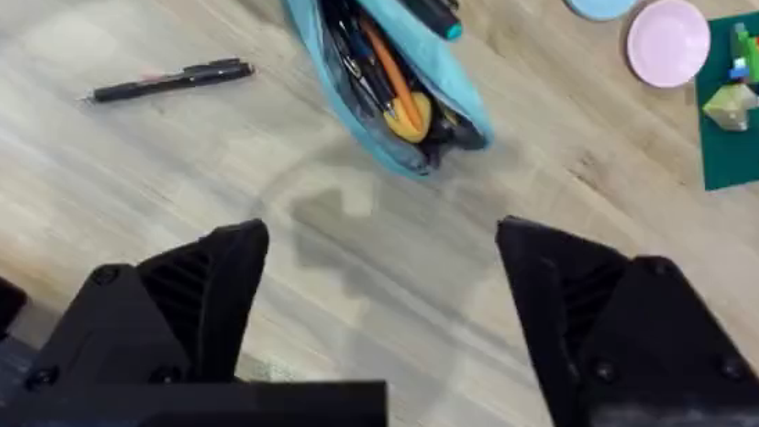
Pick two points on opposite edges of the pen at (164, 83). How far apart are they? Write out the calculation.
True span ≈ 13.6 cm
Opposite edges: (89, 100), (251, 64)
Span in pixels = √((251 − 89)² + (100 − 64)²) = 166 px
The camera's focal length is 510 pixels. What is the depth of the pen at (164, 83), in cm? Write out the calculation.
Depth = focal length × true span / span in pixels = 510 × 13.6 / 166 = 41.8 cm
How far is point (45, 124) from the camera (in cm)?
42.4
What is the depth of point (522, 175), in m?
0.47
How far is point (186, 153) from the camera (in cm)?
44.0
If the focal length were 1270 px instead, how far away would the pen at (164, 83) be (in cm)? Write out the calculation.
Depth = focal length × true span / span in pixels = 1270 × 13.6 / 166 = 104.0 cm
